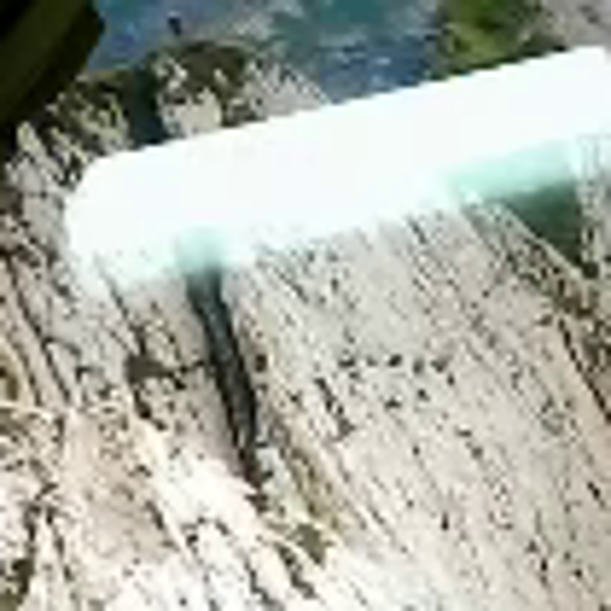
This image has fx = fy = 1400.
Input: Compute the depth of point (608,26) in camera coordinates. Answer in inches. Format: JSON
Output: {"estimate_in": 20}
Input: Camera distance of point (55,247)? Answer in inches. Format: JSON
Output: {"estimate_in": 18}
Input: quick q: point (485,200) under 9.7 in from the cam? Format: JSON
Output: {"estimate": false}
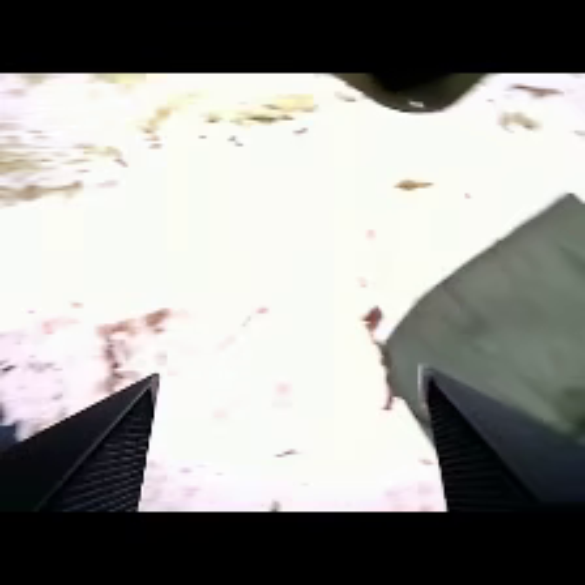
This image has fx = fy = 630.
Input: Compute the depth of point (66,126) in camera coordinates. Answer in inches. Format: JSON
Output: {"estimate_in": 14}
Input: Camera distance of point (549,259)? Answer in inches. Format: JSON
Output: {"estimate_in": 14}
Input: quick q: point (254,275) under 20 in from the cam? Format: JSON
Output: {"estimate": true}
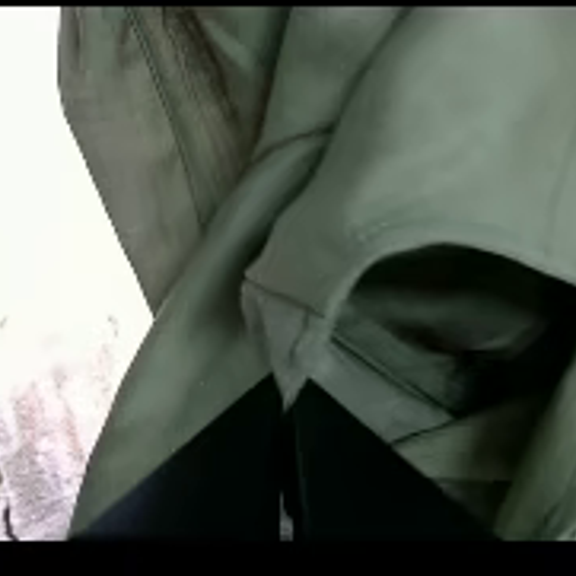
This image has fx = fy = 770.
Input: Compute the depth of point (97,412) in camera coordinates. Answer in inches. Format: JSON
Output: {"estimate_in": 8}
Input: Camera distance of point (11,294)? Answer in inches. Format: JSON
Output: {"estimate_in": 8}
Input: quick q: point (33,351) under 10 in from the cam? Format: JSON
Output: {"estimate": true}
